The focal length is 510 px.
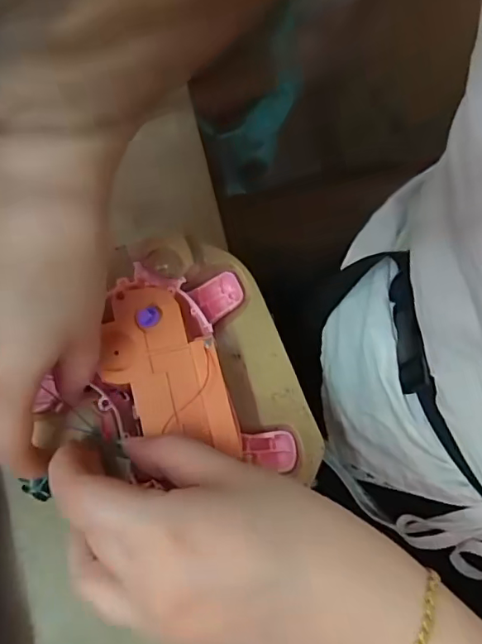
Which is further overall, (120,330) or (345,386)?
(345,386)

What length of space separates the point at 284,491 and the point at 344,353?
0.575 feet

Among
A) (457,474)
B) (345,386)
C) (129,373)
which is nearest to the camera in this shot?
(129,373)

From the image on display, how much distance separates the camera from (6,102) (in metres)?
0.362

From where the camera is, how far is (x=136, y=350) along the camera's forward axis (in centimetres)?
24.3

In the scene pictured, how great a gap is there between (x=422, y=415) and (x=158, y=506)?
0.202 meters

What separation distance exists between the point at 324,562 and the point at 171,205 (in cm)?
25.8

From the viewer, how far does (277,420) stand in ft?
0.914

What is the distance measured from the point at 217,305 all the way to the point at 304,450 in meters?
0.094

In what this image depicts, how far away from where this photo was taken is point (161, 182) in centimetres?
35.1

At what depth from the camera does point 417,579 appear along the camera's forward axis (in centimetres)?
19.0

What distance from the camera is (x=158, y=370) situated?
0.242 m

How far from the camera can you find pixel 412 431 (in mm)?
323

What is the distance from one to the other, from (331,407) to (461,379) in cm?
10.2

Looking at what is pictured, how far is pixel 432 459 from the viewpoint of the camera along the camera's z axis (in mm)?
320

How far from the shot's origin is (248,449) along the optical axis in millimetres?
280

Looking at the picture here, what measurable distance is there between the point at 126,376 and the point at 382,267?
7.40 inches

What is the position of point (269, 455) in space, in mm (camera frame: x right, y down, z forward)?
(13, 72, 279)

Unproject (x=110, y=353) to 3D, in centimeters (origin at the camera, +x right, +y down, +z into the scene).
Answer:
(-6.6, 1.6, 24.5)

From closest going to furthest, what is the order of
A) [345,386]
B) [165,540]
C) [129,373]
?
[165,540] → [129,373] → [345,386]

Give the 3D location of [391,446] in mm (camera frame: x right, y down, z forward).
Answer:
(89, 77, 331)

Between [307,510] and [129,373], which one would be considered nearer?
[307,510]

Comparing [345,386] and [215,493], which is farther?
[345,386]
